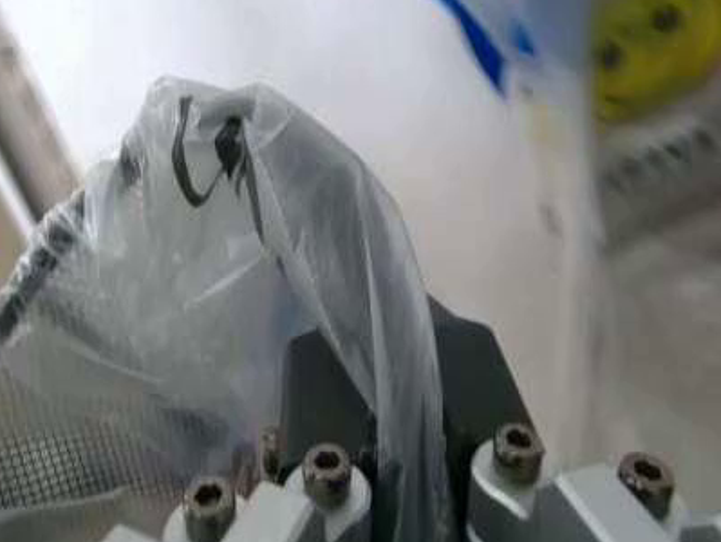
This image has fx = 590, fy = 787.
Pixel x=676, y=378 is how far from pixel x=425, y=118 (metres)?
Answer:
About 0.246 meters apart.
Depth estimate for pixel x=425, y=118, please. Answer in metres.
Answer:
Somewhere near 0.514 meters.
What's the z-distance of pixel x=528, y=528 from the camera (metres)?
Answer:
0.090 meters from the camera.
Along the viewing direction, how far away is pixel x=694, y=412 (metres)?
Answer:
0.450 meters, roughly.
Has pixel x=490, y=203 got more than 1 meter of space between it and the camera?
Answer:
No
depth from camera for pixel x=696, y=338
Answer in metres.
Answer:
Roughly 0.426 meters from the viewpoint.
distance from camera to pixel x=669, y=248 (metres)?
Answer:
About 0.416 meters from the camera.
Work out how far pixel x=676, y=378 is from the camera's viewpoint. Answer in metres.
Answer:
Roughly 0.446 meters from the viewpoint.
